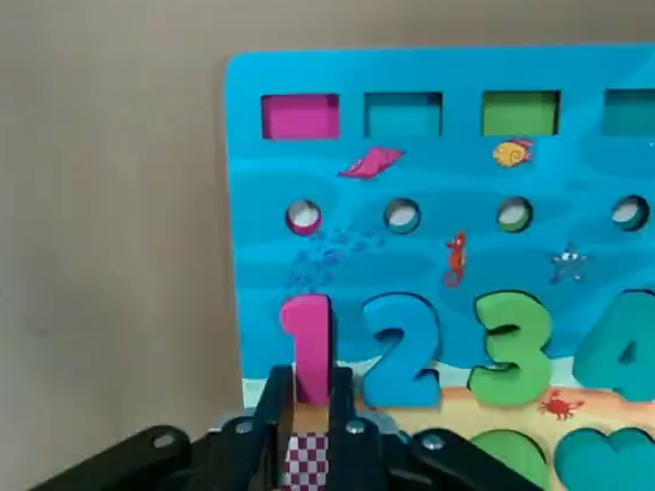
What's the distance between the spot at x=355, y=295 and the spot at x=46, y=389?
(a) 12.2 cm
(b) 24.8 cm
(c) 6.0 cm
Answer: (a)
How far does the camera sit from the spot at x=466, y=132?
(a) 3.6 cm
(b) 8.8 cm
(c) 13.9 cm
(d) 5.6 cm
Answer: (c)
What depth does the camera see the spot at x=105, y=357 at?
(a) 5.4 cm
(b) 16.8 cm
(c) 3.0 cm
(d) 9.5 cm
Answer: (b)
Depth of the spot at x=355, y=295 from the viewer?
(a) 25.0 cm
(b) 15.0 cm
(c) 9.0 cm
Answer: (b)
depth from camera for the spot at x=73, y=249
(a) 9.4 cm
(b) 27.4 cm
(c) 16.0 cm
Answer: (c)
